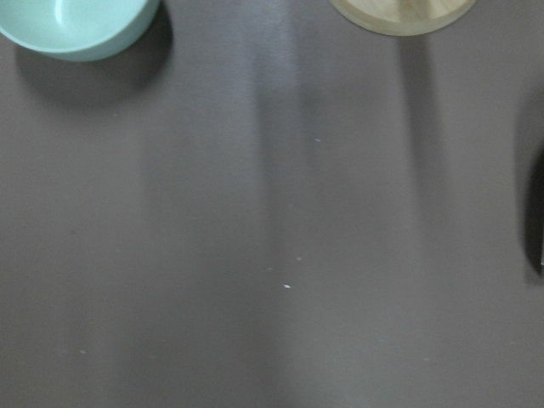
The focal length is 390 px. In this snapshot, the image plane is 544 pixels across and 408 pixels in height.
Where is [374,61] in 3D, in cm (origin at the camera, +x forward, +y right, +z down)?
(32.4, 8.4, -11.6)

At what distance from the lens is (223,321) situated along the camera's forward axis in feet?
1.014

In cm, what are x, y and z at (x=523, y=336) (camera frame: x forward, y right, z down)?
(30.0, 19.1, 10.2)

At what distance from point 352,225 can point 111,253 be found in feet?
0.637

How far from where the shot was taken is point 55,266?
31.7 centimetres

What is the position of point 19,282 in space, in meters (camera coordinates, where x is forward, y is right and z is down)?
(0.317, -0.205, 0.065)

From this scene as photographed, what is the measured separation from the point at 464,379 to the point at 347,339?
93 mm

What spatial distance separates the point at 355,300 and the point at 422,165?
0.120 meters

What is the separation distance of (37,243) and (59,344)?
0.083m

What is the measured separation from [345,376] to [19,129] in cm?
33.2

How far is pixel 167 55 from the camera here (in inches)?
13.02

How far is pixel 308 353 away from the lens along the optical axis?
304 millimetres

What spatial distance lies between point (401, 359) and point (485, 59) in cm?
25.0

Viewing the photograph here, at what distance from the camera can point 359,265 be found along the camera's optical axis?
309 mm

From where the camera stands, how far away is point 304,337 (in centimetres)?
30.5

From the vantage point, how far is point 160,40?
332 mm

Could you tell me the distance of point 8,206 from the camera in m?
0.322

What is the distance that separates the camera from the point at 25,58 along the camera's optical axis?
1.094 feet
